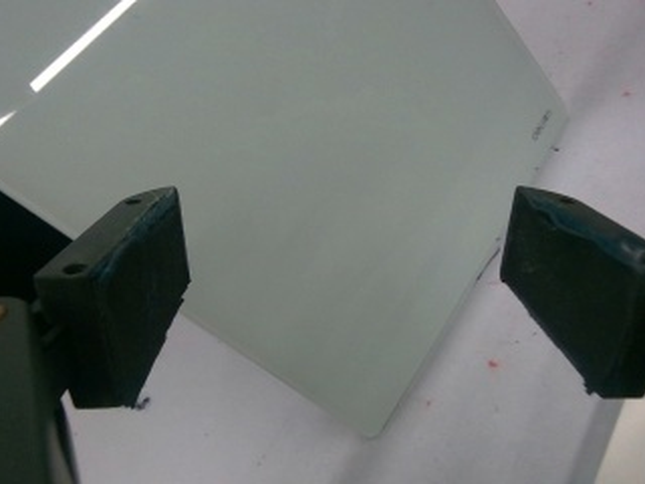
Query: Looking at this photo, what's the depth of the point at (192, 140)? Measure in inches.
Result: 6.2 in
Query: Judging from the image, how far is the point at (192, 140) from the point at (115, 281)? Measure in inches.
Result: 3.7 in
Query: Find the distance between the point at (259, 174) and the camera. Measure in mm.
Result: 169 mm
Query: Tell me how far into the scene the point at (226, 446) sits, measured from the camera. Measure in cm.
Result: 24.1 cm
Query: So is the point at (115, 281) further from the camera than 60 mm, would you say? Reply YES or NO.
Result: YES
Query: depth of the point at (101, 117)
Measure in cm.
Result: 14.4 cm
